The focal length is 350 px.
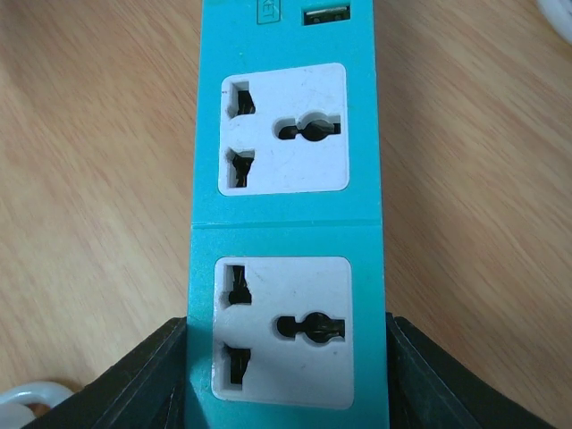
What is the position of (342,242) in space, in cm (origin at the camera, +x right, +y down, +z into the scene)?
(1.4, 0.7, 8.3)

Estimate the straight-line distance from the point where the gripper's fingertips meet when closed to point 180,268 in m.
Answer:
0.048

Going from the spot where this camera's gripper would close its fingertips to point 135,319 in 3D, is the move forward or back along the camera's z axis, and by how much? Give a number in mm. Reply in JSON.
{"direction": "forward", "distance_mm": 28}

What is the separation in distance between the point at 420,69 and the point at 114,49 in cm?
11.9

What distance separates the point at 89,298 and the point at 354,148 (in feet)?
0.354

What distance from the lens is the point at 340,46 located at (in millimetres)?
94

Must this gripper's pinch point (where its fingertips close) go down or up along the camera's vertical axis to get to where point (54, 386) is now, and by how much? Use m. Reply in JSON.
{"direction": "down", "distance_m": 0.028}

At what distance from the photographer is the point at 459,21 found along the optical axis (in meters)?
0.118

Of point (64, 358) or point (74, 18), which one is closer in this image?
point (64, 358)

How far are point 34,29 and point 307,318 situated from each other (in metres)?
0.170

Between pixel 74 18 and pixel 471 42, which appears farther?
pixel 74 18

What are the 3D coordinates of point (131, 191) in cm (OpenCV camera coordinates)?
(-5.7, -0.8, 13.1)

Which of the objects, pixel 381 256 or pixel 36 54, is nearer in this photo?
pixel 381 256

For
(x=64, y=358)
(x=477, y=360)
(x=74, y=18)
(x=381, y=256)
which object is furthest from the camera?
(x=74, y=18)

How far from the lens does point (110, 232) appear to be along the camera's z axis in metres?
0.130

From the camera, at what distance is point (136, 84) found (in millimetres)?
138

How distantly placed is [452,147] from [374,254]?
0.054 metres

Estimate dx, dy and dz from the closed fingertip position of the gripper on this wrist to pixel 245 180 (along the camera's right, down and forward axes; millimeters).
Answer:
(-11, -42, 1)

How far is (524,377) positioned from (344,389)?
0.060m

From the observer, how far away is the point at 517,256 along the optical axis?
0.339ft

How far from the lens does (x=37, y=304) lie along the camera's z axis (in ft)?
0.430

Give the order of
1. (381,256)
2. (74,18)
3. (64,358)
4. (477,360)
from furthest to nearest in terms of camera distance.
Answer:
(74,18), (64,358), (477,360), (381,256)

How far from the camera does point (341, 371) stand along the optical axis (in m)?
0.077

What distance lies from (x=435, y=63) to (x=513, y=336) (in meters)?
0.089

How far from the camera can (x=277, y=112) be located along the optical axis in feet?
0.309

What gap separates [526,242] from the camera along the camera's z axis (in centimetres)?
10.3

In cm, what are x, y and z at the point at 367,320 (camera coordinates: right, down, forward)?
(1.9, 2.4, 7.8)
